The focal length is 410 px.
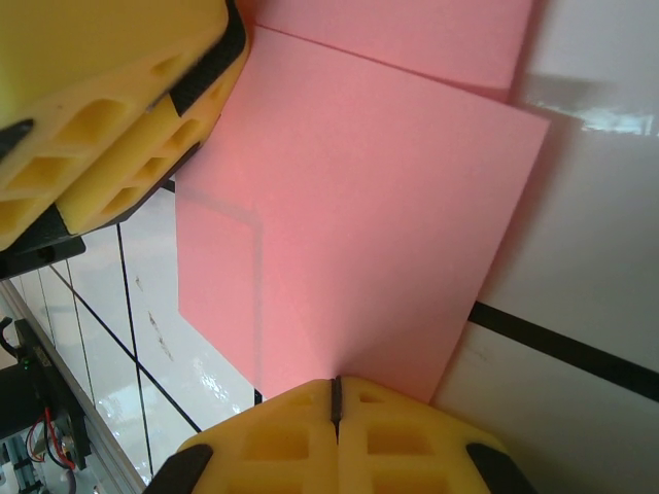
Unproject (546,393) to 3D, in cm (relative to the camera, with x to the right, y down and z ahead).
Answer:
(3.4, 2.2, 6.2)

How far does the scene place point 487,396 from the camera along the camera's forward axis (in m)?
0.07

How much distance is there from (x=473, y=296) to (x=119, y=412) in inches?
10.21

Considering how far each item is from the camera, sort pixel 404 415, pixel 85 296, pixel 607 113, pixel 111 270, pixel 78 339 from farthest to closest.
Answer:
pixel 78 339 → pixel 85 296 → pixel 111 270 → pixel 404 415 → pixel 607 113

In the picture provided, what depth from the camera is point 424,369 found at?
7.8 cm

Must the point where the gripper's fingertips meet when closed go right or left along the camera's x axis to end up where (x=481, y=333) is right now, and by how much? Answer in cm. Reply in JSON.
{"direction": "right", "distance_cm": 2.3}

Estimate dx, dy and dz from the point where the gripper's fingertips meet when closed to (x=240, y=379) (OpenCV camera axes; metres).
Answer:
(-0.031, 0.007, 0.037)

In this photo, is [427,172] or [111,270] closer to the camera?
[427,172]

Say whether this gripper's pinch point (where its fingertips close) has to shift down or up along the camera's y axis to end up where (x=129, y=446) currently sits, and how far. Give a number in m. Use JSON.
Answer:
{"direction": "down", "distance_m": 0.089}

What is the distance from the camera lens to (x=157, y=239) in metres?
0.15

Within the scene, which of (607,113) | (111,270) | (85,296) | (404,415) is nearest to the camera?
(607,113)

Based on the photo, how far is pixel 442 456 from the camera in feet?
0.20

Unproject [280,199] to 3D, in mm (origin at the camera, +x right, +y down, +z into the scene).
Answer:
(-11, -12, 95)

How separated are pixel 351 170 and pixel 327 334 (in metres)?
0.04

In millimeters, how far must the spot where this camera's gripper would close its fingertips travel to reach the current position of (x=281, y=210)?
46

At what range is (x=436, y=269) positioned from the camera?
0.07 m

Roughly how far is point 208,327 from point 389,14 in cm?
10.9

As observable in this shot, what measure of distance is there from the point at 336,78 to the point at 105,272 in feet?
0.59

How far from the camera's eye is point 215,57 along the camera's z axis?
8.0 cm

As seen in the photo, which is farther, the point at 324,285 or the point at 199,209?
the point at 199,209

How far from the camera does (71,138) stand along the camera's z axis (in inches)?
2.44

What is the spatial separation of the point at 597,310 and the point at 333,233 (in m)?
0.05

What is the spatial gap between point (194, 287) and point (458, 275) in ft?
0.32

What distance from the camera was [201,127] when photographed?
101 mm

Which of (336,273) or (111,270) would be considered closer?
(336,273)

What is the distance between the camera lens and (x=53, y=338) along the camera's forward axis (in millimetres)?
364

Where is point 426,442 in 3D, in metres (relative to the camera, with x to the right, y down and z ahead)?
(0.016, 0.032, 0.067)
